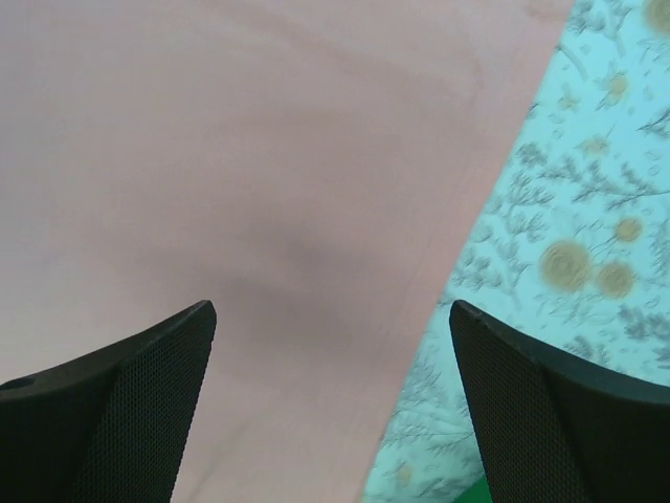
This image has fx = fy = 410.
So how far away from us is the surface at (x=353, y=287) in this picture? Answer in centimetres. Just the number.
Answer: 30.1
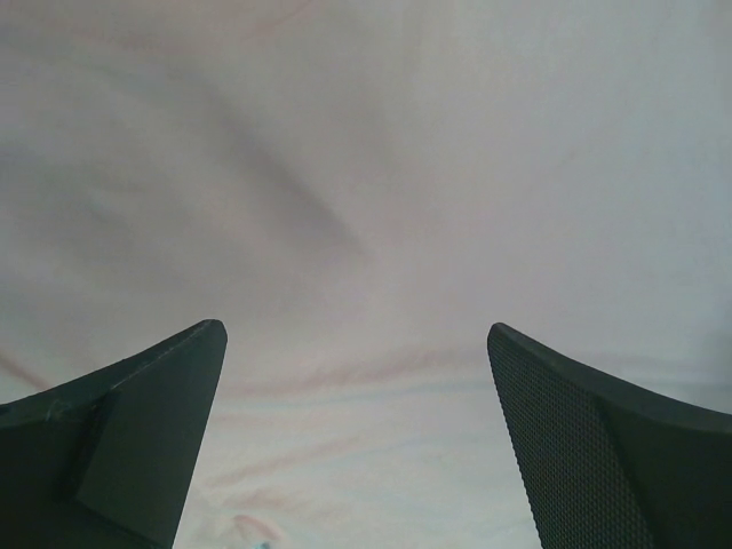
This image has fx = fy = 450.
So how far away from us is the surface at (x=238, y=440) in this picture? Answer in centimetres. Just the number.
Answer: 22.9
